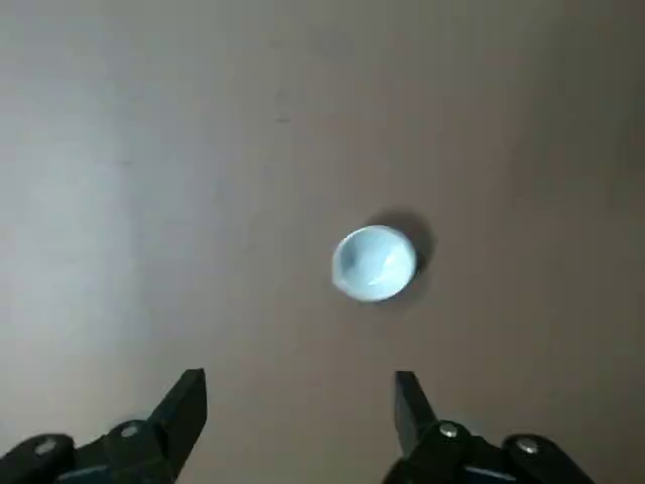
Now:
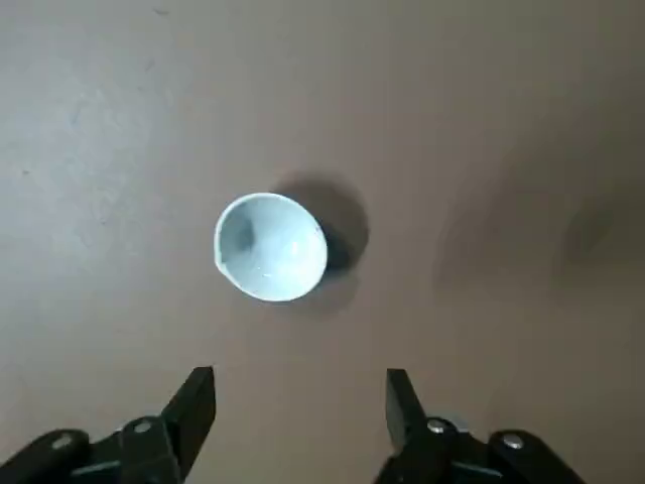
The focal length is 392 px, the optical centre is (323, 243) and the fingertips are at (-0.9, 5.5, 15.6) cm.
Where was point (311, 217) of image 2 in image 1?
[405, 238]
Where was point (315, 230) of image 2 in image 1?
[407, 248]
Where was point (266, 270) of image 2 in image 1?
[370, 279]
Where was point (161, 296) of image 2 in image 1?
[287, 310]
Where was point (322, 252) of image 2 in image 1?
[410, 263]
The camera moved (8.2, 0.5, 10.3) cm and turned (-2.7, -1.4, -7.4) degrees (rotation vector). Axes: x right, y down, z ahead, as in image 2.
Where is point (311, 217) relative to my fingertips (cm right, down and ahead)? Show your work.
Same point in image 1: (405, 238)
Lens distortion: small
Without the rotation = (405, 238) rotated by (2.7, 1.4, 7.4) degrees = (416, 231)
Shift in x = 416 − 311 = 105 px
Pixels from centre = 416 − 323 = 93 px
Depth = (focal length × move right − pixels from centre × move ahead) / shift = (392 × 8.2 − 93 × 10.3) / 105 = (3214.4 − 957.9) / 105 = 2256.5 / 105 = 21.5 cm
Right of the camera = (x − centre x) × depth / focal length = (311 − 323) × 21.5 / 392 = -0.7 cm
Down from the camera = (y − centre y) × depth / focal length = (217 − 243) × 21.5 / 392 = -1.4 cm
From the fingertips = (right, down, depth) − fingertips = (-0.7, -1.4, 21.5) − (-0.9, 5.5, 15.6) = (0.2, -6.9, 5.9) cm
Between the fingers? no
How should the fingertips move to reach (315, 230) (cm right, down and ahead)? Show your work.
Same point in image 1: (407, 248)
Lens distortion: small
Without the rotation = (407, 248) rotated by (2.7, 1.4, 7.4) degrees = (417, 241)
Shift in x = 417 − 315 = 102 px
Pixels from centre = 417 − 323 = 94 px
Depth = (focal length × move right − pixels from centre × move ahead) / shift = (392 × 8.2 − 94 × 10.3) / 102 = (3214.4 − 968.2) / 102 = 2246.2 / 102 = 22.0 cm
Right of the camera = (x − centre x) × depth / focal length = (315 − 323) × 22.0 / 392 = -0.4 cm
Down from the camera = (y − centre y) × depth / focal length = (230 − 243) × 22.0 / 392 = -0.7 cm
From the fingertips = (right, down, depth) − fingertips = (-0.4, -0.7, 22.0) − (-0.9, 5.5, 15.6) = (0.5, -6.2, 6.4) cm
Between the fingers? no
